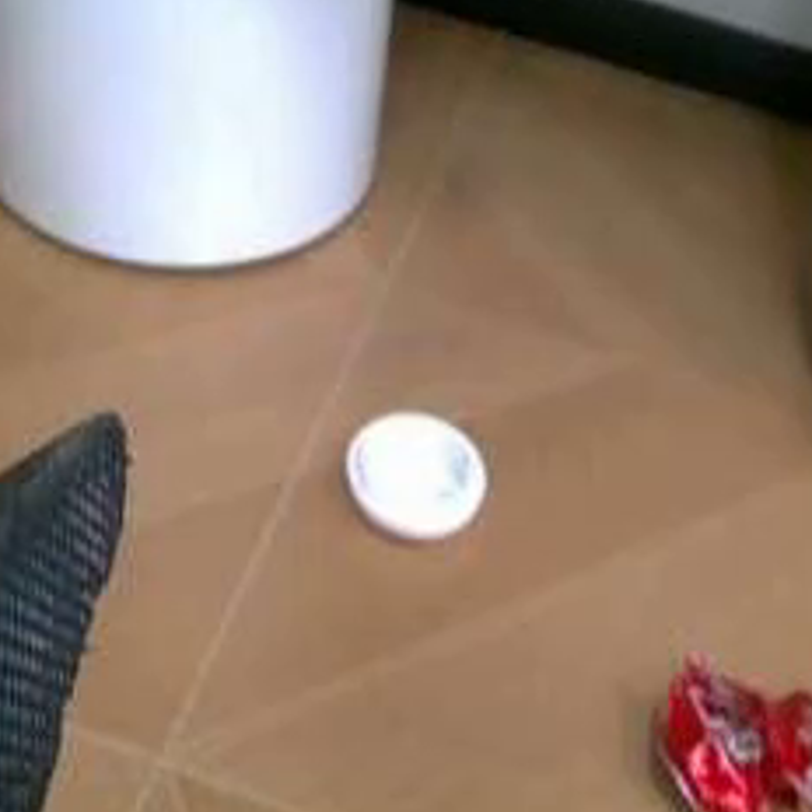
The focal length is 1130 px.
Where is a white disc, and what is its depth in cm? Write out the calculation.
Location: (411, 463)
Edge pixels: (348, 477), (484, 477)
Size in pixels = 484 - 348 = 136 px
Real size ≈ 9.1 cm
Depth = focal length × real size / size in pixels = 1130 × 9.1 / 136 = 75.6 cm
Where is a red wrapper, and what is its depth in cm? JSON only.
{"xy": [747, 757], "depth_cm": 60.9}
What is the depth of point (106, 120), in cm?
82.1
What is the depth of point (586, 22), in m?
1.236
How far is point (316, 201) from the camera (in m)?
0.917
